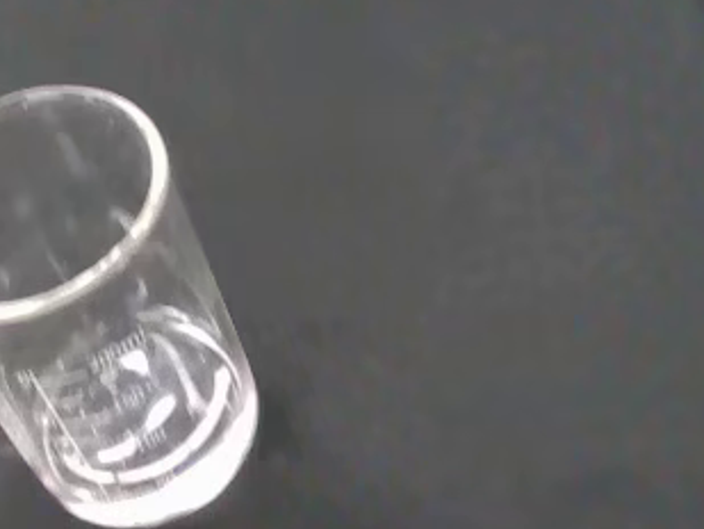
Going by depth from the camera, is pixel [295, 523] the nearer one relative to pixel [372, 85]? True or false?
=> True
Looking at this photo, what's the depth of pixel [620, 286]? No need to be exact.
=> 38 cm
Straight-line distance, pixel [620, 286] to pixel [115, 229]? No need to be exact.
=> 14 cm
